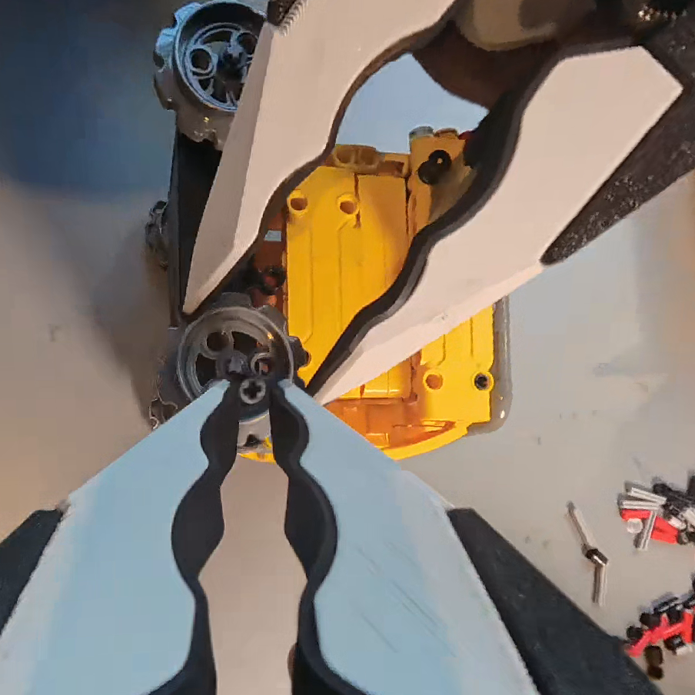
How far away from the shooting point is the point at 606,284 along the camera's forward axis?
1.251 feet

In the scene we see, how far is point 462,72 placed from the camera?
0.627 feet

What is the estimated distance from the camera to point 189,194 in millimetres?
192

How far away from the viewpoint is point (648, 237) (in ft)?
1.312

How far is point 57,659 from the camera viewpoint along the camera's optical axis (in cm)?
6.3

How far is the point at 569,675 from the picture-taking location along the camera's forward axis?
0.069m

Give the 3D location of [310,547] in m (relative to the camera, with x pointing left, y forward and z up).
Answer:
(0.007, 0.102, -0.035)

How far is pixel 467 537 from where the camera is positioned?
9.0cm

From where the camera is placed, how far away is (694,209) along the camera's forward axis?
41.8 centimetres

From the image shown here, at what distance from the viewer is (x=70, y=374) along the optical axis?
0.257 m
